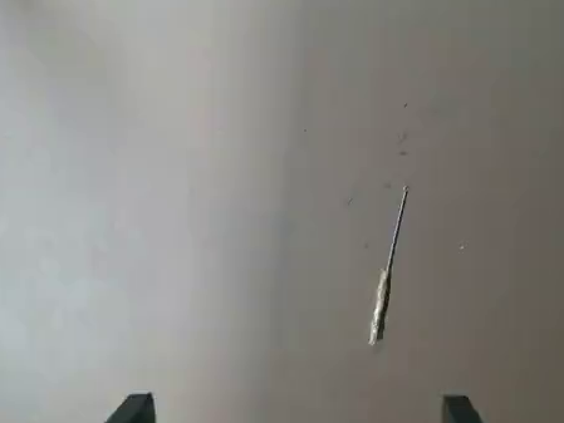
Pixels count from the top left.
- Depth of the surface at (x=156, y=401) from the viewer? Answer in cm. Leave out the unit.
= 62.5
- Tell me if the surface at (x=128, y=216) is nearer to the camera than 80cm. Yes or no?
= Yes.
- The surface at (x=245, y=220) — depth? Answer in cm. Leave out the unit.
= 60.2
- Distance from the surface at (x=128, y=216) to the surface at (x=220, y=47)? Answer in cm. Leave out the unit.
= 23.5
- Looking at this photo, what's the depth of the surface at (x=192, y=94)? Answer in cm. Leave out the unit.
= 60.5
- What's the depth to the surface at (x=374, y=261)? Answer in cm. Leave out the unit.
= 58.1
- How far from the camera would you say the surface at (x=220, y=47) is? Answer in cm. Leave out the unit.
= 59.8
